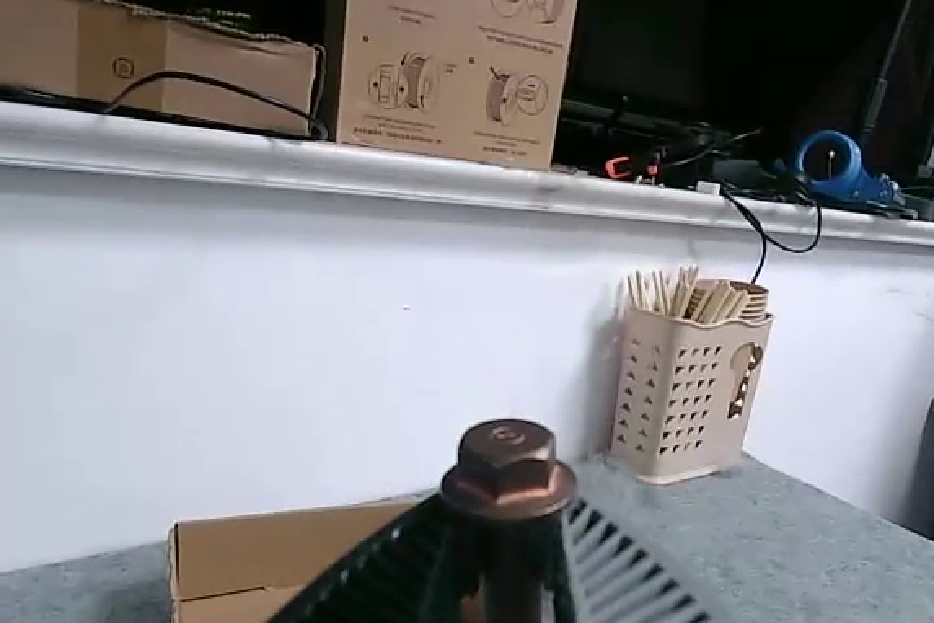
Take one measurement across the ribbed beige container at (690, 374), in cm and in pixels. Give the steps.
True size: about 12.1 cm
Opposite edges: (618, 389), (749, 403)
Apparent size = sqrt((749 - 618)^2 + (403 - 389)^2) = 132 px
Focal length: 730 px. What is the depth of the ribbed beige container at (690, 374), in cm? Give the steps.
Distance = focal length * true size / apparent size = 730 * 12.1 / 132 = 66.9 cm
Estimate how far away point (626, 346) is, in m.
0.661
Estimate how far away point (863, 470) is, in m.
0.906
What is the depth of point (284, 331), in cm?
48.9
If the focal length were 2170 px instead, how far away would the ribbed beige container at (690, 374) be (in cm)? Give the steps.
Distance = focal length * true size / apparent size = 2170 * 12.1 / 132 = 198.9 cm
